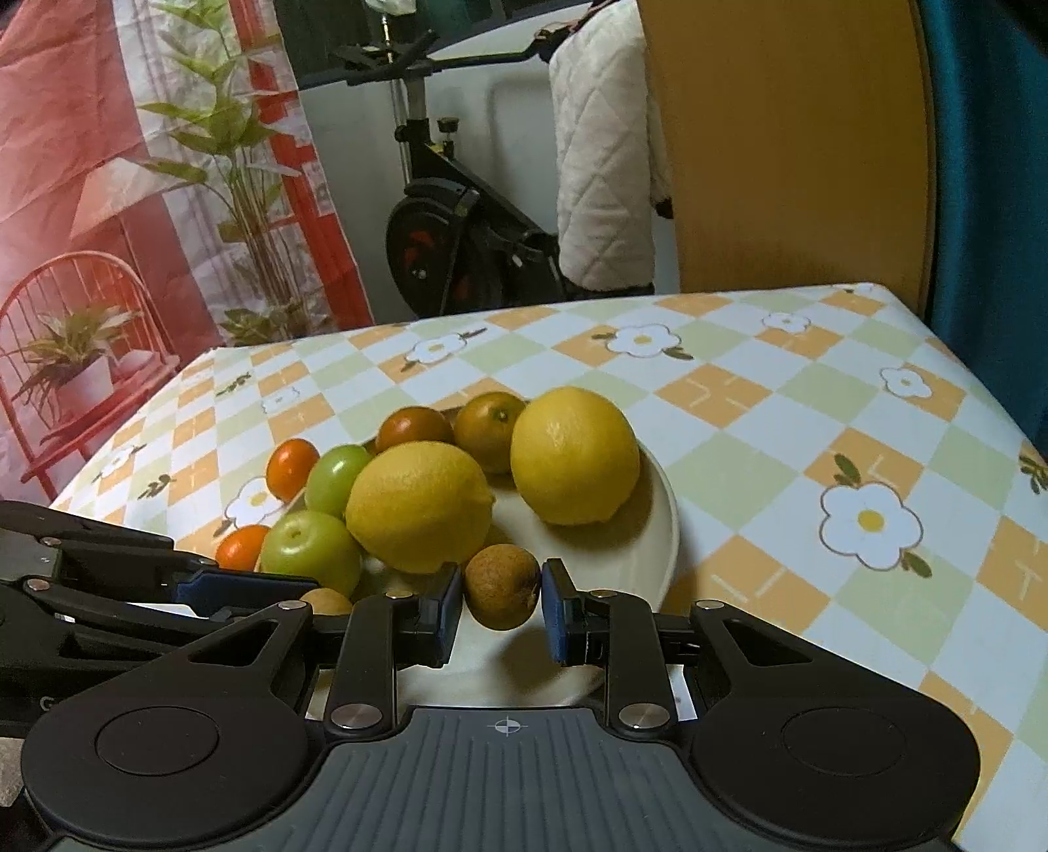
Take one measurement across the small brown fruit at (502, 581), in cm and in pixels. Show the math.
Real span ≈ 2.5 cm
Opposite edges: (502, 544), (502, 630)
Span in pixels = 630 - 544 = 86 px
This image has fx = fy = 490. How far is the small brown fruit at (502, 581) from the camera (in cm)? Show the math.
Distance from the camera = focal length × real span / span in pixels = 490 × 2.5 / 86 = 14.2 cm
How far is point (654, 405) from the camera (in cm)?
28.9
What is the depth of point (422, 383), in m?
0.380
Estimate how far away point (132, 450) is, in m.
0.438
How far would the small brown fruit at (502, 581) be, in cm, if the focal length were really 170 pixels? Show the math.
Distance from the camera = focal length × real span / span in pixels = 170 × 2.5 / 86 = 4.9 cm
